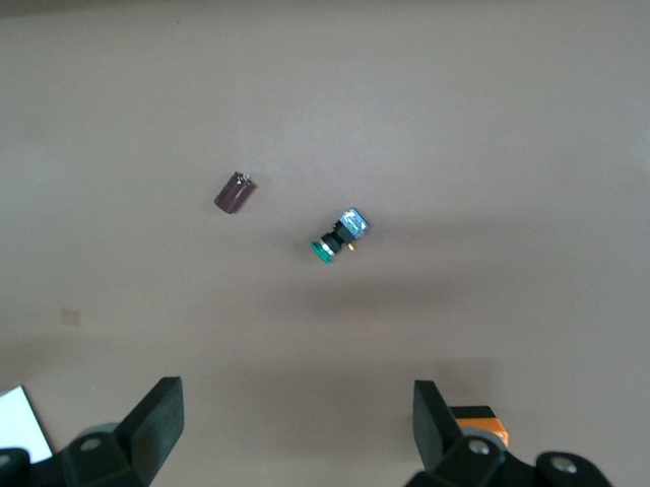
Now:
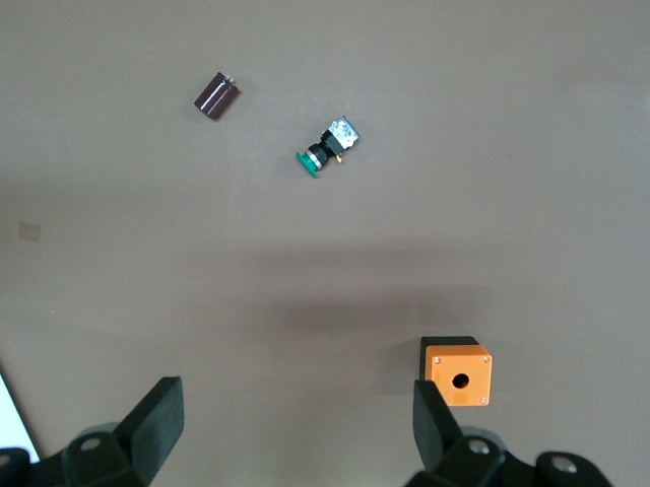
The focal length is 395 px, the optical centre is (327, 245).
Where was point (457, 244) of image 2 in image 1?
[469, 320]
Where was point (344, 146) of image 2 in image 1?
[355, 236]
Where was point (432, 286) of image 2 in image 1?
[445, 360]
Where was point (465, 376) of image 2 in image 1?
hidden
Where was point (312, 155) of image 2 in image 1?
[324, 245]
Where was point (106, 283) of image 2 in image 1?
[139, 362]
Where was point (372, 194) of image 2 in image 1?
[384, 276]
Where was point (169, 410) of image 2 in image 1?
on the gripper
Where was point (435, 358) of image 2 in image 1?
hidden
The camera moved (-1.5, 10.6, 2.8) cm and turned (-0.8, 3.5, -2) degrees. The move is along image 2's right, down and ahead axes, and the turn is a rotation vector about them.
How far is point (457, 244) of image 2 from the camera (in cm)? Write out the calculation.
Same point in image 1: (469, 320)
Lens distortion: small
Without the rotation = (469, 320) rotated by (0.8, -3.5, 2) degrees = (439, 317)
Shift in y = 317 - 244 = 73 px
Pixels from centre = 317 - 245 = 72 px
Depth = (focal length × move down - pixels from centre × move ahead) / shift = (395 × 10.6 - 72 × 2.8) / 73 = (4187 - 201.6) / 73 = 3985.4 / 73 = 54.6 cm
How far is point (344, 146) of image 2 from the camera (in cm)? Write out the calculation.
Same point in image 1: (355, 236)
Lens distortion: small
Without the rotation = (355, 236) rotated by (0.8, -3.5, 2) degrees = (331, 231)
Shift in y = 231 - 146 = 85 px
Pixels from centre = 231 - 245 = -14 px
Depth = (focal length × move down - pixels from centre × move ahead) / shift = (395 × 10.6 - (-14) × 2.8) / 85 = (4187 - (-39.2)) / 85 = 4226.2 / 85 = 49.7 cm
